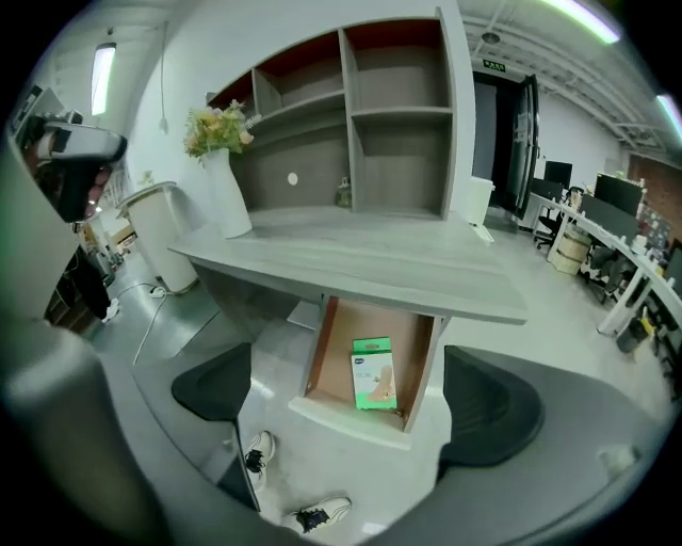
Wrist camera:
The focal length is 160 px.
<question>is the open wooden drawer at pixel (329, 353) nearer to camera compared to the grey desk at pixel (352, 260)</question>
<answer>nope</answer>
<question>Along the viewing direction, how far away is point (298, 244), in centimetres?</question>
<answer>30.4 cm</answer>
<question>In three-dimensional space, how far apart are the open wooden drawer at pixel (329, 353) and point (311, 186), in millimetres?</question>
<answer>575 mm</answer>
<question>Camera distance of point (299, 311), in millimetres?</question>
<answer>716 mm</answer>
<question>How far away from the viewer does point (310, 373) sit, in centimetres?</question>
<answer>24.5 cm</answer>
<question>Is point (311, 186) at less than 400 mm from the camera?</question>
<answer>nope</answer>
